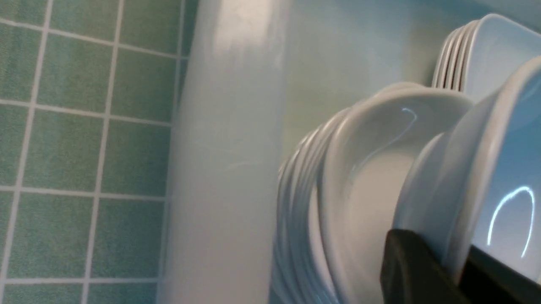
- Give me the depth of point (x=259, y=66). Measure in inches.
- 4.6 in
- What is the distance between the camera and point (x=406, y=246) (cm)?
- 9.0 cm
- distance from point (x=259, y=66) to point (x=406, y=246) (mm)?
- 65 mm
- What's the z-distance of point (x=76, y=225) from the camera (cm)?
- 21.5 cm
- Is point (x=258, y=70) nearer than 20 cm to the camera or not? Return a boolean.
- true
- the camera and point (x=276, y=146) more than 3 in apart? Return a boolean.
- true
